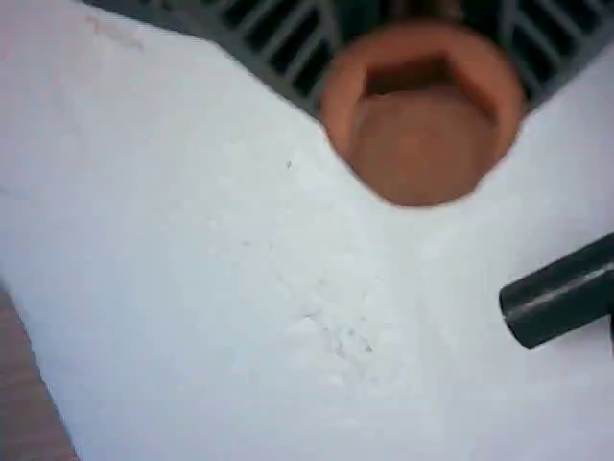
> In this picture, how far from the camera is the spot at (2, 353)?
21.2 cm
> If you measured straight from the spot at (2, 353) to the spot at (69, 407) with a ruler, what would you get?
4.3 cm
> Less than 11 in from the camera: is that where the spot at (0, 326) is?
yes
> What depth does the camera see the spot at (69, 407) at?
20.9 cm
